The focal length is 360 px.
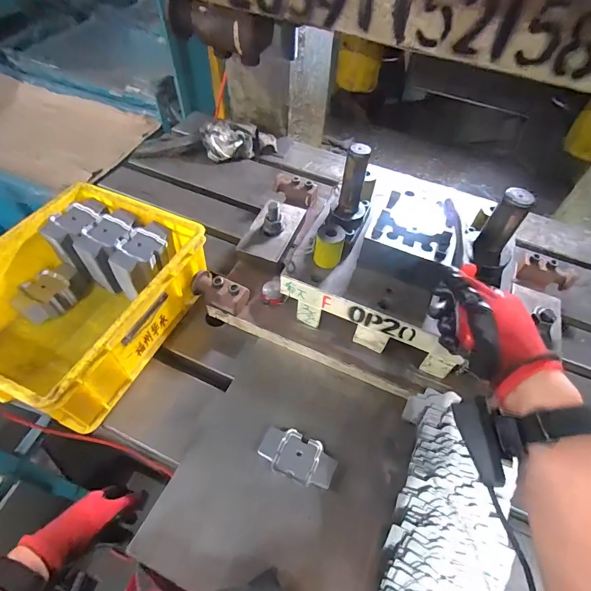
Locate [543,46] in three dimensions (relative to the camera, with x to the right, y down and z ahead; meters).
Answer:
(0.169, -0.169, 0.243)

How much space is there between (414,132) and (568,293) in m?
1.466

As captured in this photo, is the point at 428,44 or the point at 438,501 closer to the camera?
the point at 428,44

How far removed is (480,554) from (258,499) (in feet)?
0.923

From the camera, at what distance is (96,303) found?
0.654 m

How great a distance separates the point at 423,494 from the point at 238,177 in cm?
88.1

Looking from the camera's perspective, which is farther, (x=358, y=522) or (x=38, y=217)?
(x=38, y=217)

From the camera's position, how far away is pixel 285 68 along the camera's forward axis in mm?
1022

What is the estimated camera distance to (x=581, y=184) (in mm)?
1240

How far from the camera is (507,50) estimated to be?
0.826 feet

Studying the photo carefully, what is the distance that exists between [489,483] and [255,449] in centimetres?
30.6

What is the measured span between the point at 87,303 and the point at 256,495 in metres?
0.452

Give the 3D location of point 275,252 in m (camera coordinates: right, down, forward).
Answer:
(-0.035, -0.077, 0.651)

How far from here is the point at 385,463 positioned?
515 millimetres

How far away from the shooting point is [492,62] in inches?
10.17

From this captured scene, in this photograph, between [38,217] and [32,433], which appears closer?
[38,217]

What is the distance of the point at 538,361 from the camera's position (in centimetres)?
31.6

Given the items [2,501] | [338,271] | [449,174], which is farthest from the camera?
[449,174]

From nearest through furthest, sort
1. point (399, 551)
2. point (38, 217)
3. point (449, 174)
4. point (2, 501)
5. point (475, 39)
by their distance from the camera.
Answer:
point (475, 39) → point (399, 551) → point (38, 217) → point (2, 501) → point (449, 174)

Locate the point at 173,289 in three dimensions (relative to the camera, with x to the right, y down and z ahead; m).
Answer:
(-0.195, -0.010, 0.582)

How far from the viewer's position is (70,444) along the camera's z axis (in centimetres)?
104.2

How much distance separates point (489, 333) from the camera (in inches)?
13.34

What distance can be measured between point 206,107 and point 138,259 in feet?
4.880
